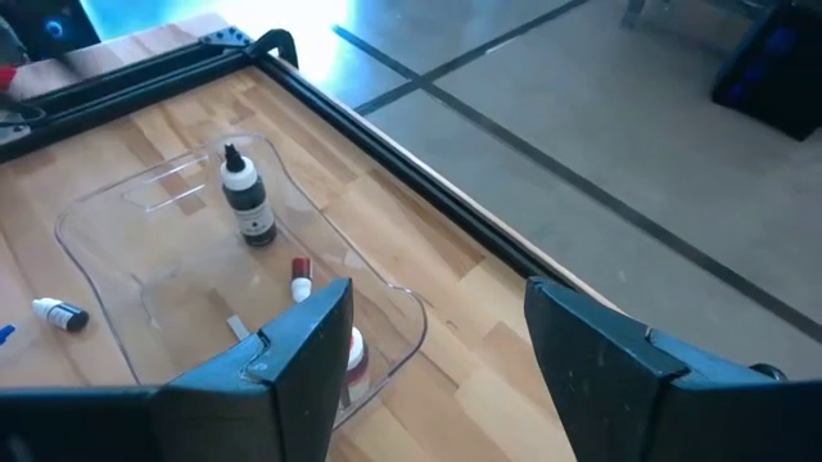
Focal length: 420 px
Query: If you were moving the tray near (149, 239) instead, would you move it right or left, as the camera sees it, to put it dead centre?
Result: right
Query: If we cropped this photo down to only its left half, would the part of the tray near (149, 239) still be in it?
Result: yes
